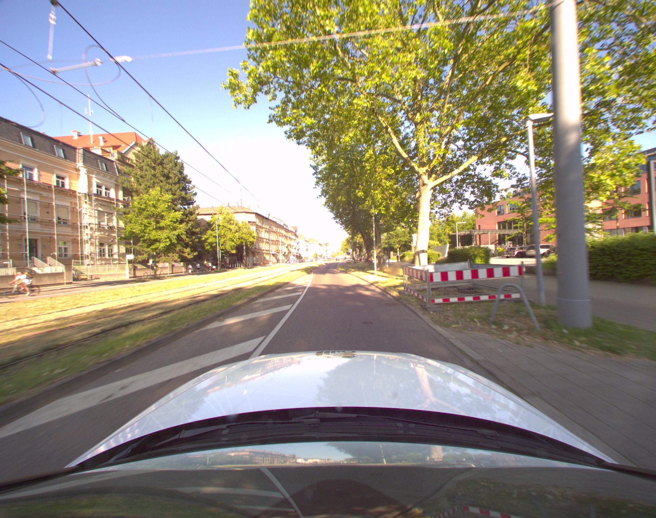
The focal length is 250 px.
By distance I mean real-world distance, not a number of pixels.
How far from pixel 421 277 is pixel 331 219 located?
3262 centimetres

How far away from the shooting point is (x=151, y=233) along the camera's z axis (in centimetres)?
2852

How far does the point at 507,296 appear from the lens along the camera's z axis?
21.7ft

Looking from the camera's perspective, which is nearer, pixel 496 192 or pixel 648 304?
pixel 648 304

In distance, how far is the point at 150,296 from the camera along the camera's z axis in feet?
40.5

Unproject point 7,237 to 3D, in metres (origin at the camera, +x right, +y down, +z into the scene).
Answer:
(-34.90, -2.11, 26.32)

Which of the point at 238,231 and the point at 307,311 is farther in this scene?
the point at 238,231

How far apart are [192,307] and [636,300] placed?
1253 cm

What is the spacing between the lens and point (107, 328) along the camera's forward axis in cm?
602

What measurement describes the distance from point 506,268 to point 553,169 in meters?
2.90

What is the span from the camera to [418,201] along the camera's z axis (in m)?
13.1

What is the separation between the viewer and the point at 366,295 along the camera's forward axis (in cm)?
1051

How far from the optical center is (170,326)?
18.3ft

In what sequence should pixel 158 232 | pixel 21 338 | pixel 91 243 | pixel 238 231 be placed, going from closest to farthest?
pixel 21 338 < pixel 158 232 < pixel 91 243 < pixel 238 231

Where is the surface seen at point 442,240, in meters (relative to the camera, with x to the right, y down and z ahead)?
(35.19, -5.31, 78.37)

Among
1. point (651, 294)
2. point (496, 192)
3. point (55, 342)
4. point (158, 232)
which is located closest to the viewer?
point (55, 342)

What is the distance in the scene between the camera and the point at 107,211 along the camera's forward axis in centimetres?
3646

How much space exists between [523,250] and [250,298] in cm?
3813

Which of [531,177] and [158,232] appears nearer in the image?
[531,177]

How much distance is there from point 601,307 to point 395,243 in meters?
63.8

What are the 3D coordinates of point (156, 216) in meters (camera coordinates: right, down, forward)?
(-21.61, -5.01, 30.15)

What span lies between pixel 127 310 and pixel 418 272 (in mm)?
9943

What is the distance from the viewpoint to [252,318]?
6646 millimetres
